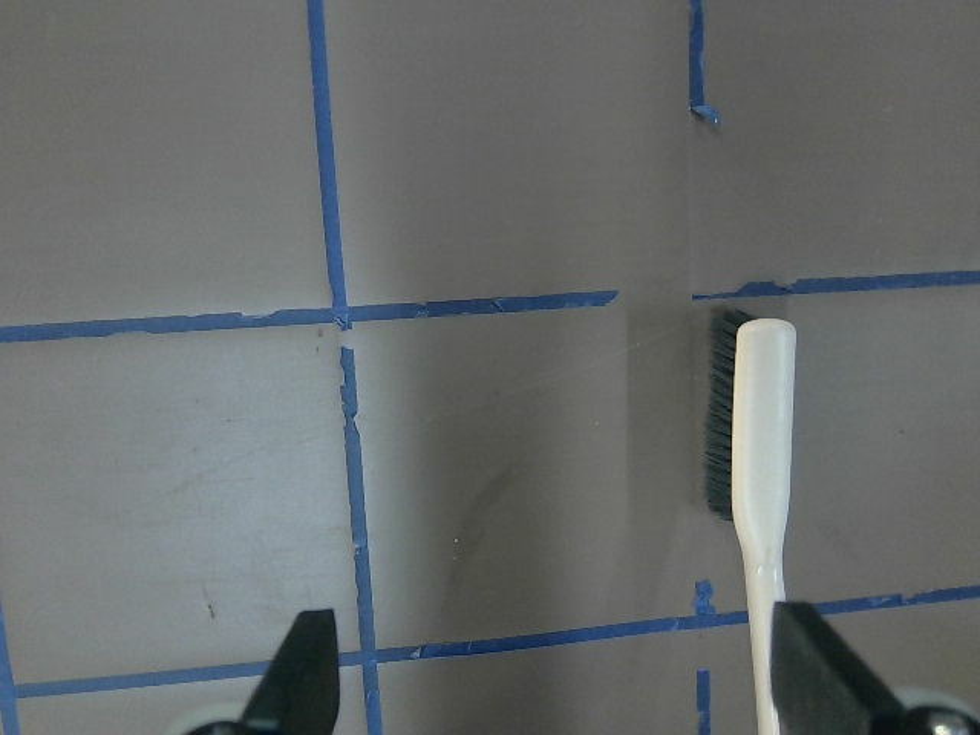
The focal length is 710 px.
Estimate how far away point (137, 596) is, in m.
0.47
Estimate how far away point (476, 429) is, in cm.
48.4
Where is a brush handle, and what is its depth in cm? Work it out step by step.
Position in the image: (767, 340)
Opposite edges: (736, 525), (785, 527)
Apparent size = √((785 - 736)² + (527 - 525)²) = 49 px
Physical size ≈ 3.2 cm
Depth = focal length · physical size / apparent size = 710 · 3.2 / 49 = 46.4 cm
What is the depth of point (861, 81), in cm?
48.1
